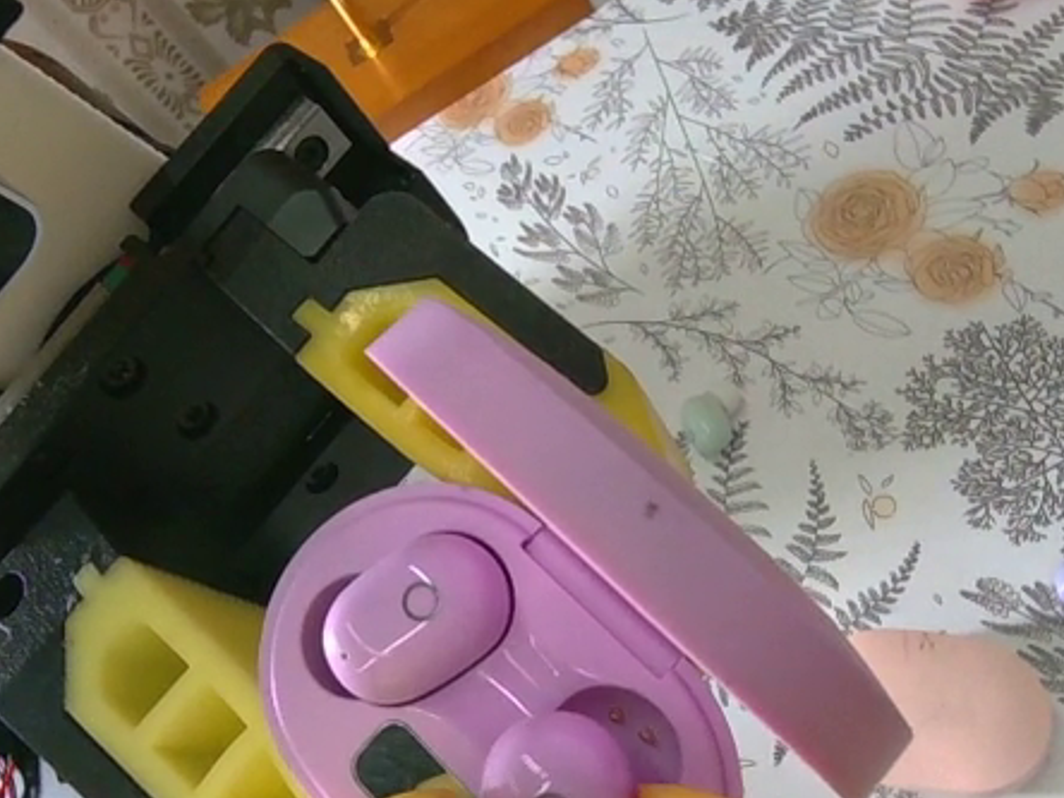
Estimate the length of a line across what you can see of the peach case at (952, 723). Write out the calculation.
Actual span ~ 4.0 cm
Edges: (952, 636), (952, 794)
Apparent span = 794 - 636 = 158 px
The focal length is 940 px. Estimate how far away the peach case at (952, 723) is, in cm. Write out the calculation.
Distance from the camera = focal length * actual span / apparent span = 940 * 4.0 / 158 = 23.8 cm
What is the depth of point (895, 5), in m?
0.379
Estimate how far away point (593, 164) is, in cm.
41.1
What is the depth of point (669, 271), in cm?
36.7
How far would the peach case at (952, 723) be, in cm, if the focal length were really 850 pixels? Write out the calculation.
Distance from the camera = focal length * actual span / apparent span = 850 * 4.0 / 158 = 21.5 cm
